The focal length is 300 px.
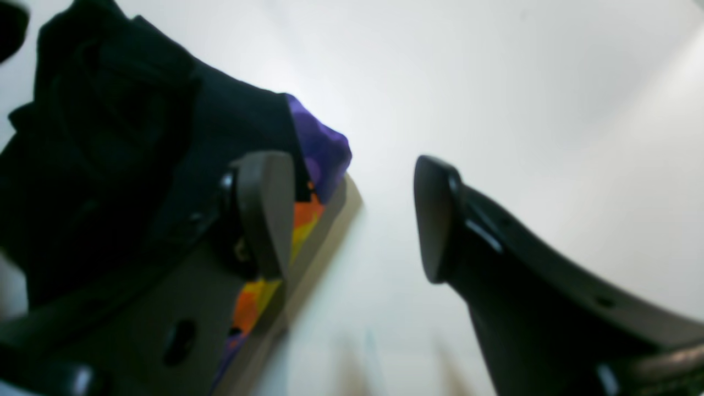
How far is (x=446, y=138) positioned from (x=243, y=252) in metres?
0.190

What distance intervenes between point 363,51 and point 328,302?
20.4cm

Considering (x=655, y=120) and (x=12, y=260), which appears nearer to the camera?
(x=12, y=260)

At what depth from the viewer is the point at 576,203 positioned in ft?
0.722

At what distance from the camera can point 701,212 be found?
22.0 centimetres

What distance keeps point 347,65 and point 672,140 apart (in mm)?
270

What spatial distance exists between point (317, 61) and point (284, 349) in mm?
218

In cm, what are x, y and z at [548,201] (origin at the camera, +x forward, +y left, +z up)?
(22.0, -14.3, -0.2)

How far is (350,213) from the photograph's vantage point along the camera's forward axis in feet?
0.698

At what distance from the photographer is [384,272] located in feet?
0.657

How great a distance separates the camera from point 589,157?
0.232 m

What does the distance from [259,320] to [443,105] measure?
0.208 metres

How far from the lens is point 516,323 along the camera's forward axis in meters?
0.065

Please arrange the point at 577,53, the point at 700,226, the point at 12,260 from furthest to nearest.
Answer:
the point at 577,53
the point at 700,226
the point at 12,260

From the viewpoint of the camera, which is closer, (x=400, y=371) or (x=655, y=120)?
(x=400, y=371)

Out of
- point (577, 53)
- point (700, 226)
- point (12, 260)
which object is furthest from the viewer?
point (577, 53)

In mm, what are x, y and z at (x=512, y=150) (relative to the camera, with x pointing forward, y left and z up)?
(232, -123, 37)

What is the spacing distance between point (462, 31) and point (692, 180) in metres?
0.216

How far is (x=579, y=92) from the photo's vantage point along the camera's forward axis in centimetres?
25.0

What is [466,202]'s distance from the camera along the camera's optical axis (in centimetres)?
8.2

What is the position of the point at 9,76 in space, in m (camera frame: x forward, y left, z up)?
(0.243, 0.284, 0.101)

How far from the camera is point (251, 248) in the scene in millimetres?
85

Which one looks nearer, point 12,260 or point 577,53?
point 12,260
